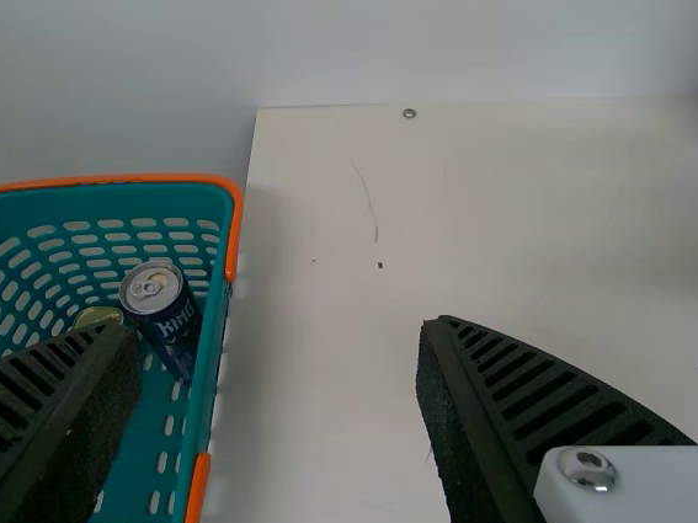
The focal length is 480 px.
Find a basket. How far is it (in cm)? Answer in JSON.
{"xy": [19, 255], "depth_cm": 47.4}
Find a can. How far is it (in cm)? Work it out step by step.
Position in the image: (155, 294)
Endpoints: (144, 337), (193, 300)
Apparent size = √((193 - 144)² + (337 - 300)²) = 61 px
Actual size ≈ 5.4 cm
Depth = focal length × actual size / apparent size = 480 × 5.4 / 61 = 42.5 cm
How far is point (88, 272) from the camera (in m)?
0.53
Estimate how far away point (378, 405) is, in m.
0.35
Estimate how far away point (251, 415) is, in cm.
35.3
